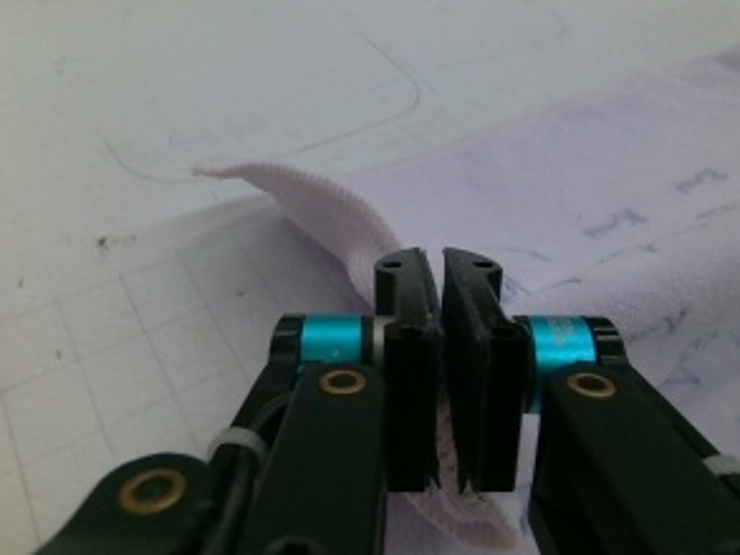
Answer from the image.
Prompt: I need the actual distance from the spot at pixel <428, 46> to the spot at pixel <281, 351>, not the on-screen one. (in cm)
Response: About 25.7 cm.

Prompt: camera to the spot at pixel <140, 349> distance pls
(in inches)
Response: About 6.4 in.

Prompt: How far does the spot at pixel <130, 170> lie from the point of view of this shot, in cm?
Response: About 21.1 cm.

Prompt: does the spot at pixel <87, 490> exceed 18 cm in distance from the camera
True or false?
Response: False.

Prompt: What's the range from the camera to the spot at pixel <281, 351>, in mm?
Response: About 85 mm.

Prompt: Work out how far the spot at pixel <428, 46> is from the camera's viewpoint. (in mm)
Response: About 297 mm.

